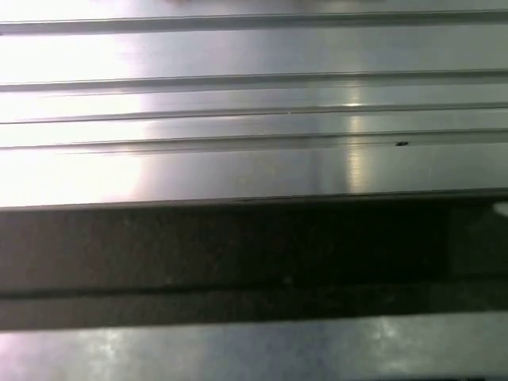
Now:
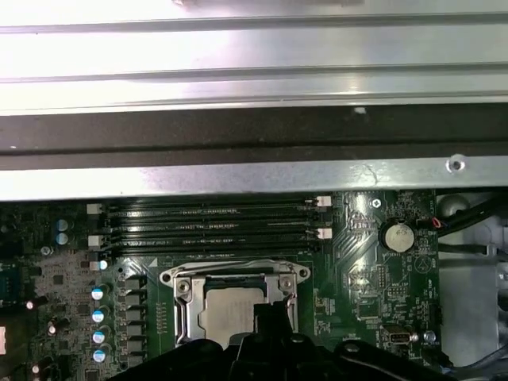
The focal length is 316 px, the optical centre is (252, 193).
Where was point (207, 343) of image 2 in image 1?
on the gripper
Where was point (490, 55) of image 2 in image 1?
out of view
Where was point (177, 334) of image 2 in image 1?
out of view
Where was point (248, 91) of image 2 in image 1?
[236, 102]
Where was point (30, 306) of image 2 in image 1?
out of view
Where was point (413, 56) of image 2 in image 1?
[421, 62]
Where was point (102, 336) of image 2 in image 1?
out of view
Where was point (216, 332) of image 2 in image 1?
out of view
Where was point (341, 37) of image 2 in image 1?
[341, 41]
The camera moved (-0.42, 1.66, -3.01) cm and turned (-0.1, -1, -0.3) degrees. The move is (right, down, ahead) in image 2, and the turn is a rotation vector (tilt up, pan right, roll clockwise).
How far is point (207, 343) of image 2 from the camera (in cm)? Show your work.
In image 1: it moves with the camera, so can't triangulate
Depth by eye ≈ 10.8 cm
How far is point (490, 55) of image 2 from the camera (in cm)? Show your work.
In image 1: out of view, so can't triangulate
Depth by eye ≈ 24.6 cm
